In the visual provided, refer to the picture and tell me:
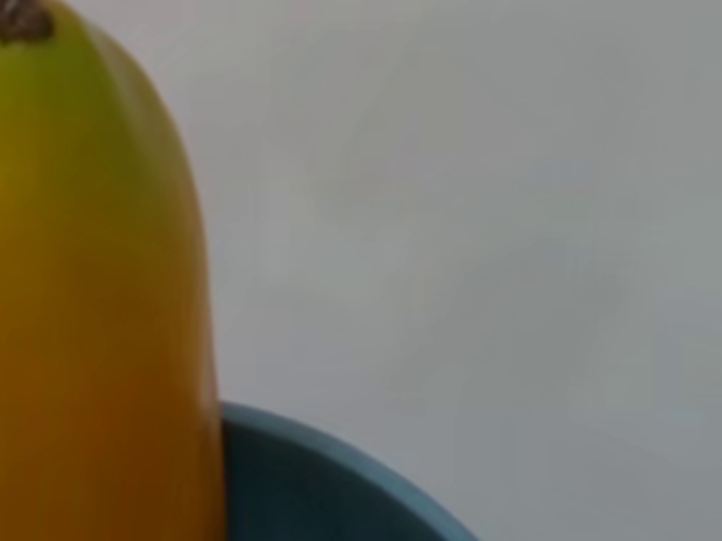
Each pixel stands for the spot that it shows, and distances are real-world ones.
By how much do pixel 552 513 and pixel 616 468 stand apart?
0.017m

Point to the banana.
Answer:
(52, 378)

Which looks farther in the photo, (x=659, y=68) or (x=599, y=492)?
(x=659, y=68)

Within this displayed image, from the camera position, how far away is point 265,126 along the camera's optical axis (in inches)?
13.34

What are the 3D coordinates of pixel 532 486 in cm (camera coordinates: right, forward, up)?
(3.7, 26.9, -4.6)

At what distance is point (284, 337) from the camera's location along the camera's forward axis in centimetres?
30.1

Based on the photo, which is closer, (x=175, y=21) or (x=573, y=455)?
(x=573, y=455)

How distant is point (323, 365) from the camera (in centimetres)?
29.5

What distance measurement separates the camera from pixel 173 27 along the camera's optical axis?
0.367 meters

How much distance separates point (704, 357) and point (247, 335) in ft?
0.349

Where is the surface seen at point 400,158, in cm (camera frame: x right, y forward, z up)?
(1.0, 32.4, 2.9)

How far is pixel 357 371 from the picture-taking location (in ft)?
0.960

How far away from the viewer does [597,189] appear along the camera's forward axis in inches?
12.11

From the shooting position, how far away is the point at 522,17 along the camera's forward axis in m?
0.343

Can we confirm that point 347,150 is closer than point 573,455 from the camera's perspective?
No

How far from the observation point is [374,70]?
34.3cm

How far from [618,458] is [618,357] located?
0.95 inches

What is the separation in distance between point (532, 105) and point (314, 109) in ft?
0.192
